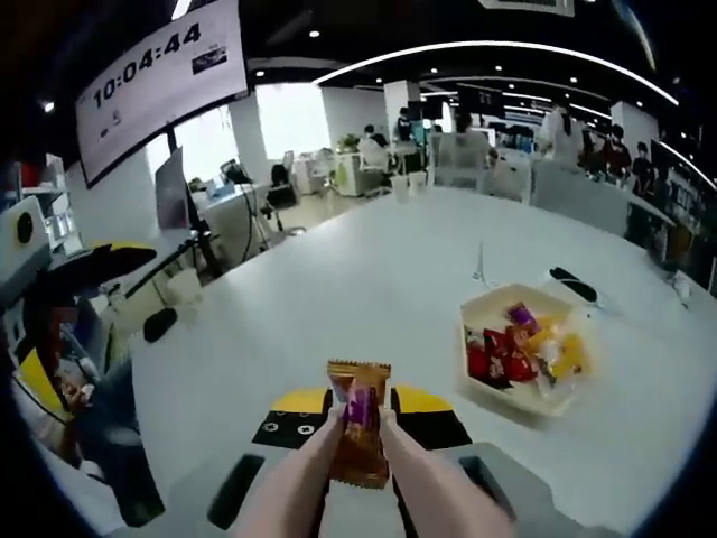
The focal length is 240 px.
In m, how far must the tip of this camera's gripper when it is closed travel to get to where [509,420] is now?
0.182

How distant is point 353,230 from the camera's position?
0.637m

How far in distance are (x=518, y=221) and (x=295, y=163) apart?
4509 millimetres

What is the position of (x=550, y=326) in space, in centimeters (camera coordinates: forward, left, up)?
(25.1, -26.3, -6.9)

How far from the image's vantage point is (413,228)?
1.982ft

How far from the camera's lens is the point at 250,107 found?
11.193ft

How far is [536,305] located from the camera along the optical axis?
29.0 centimetres

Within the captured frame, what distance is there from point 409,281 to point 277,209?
2.057 meters

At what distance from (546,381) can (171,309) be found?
0.668m

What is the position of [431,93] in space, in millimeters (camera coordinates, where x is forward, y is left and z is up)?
(4855, -1890, 5064)

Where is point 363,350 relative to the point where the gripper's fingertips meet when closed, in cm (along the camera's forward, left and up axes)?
(17.2, 1.1, -3.9)

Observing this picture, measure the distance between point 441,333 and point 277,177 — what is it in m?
2.358

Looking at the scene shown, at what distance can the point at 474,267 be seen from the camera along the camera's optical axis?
425 millimetres

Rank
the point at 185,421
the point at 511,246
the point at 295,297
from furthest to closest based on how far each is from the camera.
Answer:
1. the point at 511,246
2. the point at 295,297
3. the point at 185,421

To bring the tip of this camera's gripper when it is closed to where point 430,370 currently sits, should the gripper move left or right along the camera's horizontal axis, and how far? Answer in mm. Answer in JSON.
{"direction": "right", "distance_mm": 69}

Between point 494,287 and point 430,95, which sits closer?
point 494,287

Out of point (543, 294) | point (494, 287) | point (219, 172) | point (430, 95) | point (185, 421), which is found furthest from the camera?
point (430, 95)

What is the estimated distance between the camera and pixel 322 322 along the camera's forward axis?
1.162 feet

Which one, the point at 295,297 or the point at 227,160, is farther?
the point at 227,160

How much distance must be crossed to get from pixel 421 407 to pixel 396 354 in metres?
0.205

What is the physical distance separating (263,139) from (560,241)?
508.2 centimetres

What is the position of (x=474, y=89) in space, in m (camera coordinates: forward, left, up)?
(1.763, -1.223, 2.073)

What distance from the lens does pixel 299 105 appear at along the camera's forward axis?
4104 millimetres

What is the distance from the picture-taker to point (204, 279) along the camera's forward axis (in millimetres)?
2302

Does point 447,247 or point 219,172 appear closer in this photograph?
point 447,247

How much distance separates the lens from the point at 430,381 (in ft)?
0.810

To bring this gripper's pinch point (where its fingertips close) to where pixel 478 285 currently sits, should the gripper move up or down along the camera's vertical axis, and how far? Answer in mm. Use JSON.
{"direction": "up", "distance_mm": 42}
